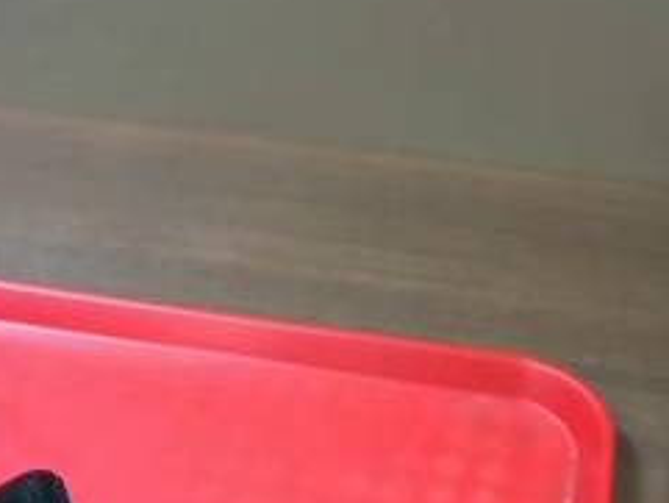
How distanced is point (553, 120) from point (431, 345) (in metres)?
0.257

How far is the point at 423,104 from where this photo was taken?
0.637m

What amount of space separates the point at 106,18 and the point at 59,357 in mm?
329

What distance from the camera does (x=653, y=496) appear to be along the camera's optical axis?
349mm

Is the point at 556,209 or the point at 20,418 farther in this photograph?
the point at 556,209

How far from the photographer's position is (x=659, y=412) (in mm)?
393

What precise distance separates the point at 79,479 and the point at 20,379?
0.252 ft

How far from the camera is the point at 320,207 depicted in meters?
0.584

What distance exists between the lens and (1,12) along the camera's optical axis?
71.9 cm

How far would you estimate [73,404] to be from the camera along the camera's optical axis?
1.369 feet

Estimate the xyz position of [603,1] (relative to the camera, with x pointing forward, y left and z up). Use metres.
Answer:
(0.559, -0.175, 0.163)

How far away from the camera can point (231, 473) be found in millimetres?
375

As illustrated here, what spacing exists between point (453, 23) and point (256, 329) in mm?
275

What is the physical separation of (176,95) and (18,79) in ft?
0.431

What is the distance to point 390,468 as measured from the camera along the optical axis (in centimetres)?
37.2

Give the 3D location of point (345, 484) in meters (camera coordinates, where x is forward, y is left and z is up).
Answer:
(0.364, -0.006, -0.091)

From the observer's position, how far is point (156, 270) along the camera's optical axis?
0.521 m

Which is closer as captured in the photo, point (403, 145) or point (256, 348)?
point (256, 348)

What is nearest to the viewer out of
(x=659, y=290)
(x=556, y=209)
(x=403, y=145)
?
(x=659, y=290)

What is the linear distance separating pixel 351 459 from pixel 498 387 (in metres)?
0.075

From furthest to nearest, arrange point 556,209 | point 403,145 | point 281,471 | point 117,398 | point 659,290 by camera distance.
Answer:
point 403,145, point 556,209, point 659,290, point 117,398, point 281,471

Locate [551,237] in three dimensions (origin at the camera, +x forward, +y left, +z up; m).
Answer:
(0.538, -0.132, 0.008)

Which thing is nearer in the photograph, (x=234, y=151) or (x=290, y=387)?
(x=290, y=387)
